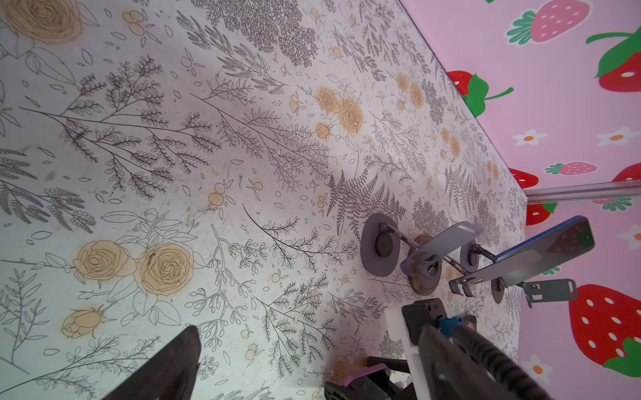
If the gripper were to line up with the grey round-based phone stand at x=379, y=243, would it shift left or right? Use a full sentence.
To line up with the grey round-based phone stand at x=379, y=243, the gripper must shift right.
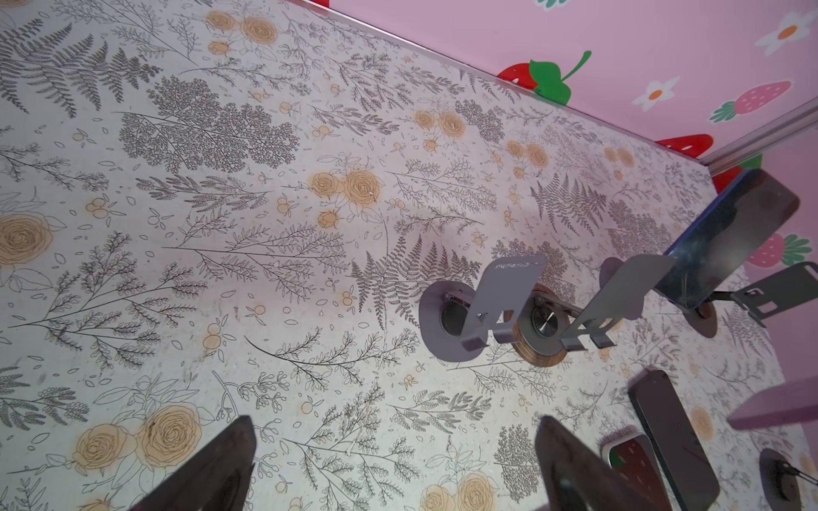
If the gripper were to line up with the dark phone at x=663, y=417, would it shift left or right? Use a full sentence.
To line up with the dark phone at x=663, y=417, the gripper must shift right.
